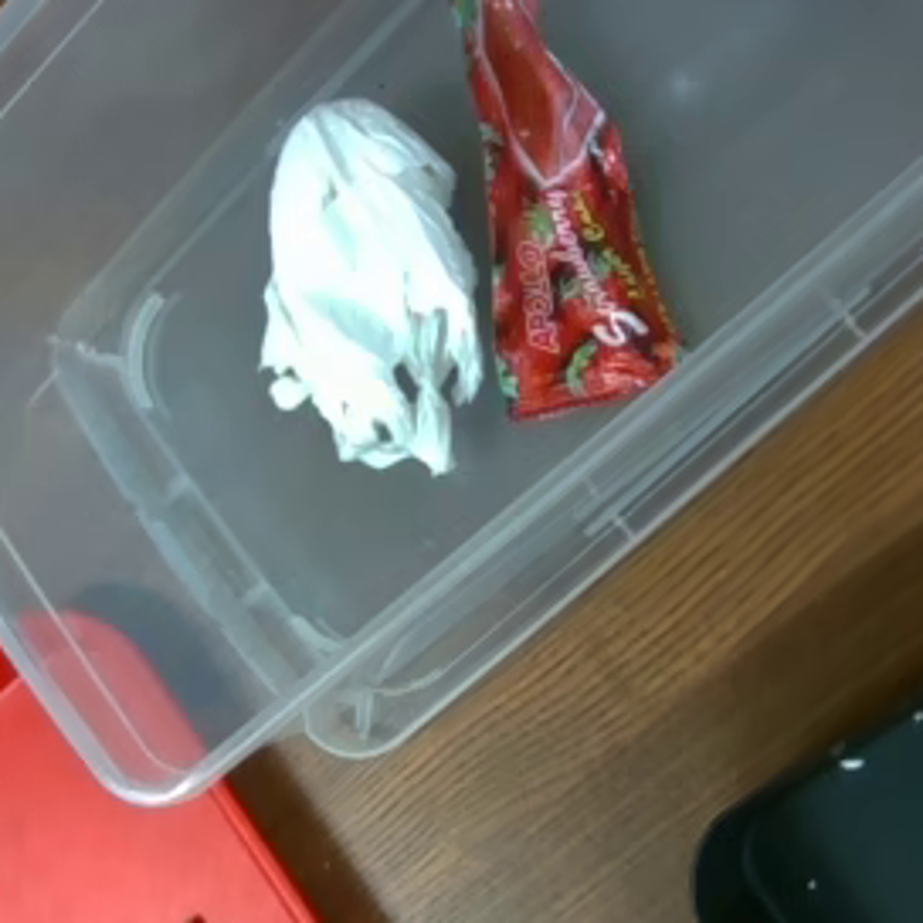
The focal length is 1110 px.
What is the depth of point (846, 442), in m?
0.308
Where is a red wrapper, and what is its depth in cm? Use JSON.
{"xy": [581, 330], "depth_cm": 30.6}
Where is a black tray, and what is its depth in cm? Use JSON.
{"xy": [853, 890], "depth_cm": 30.6}
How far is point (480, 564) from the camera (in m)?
0.237
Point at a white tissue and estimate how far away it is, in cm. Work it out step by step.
Position in the image: (371, 266)
Opposite edges: (365, 462), (387, 113)
Size in the image = sqrt((387 - 365)^2 + (462 - 113)^2) = 350 px
Actual size: about 10.0 cm
Distance = focal length * actual size / size in the image = 1110 * 10.0 / 350 = 31.7 cm
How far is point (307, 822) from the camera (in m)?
0.358
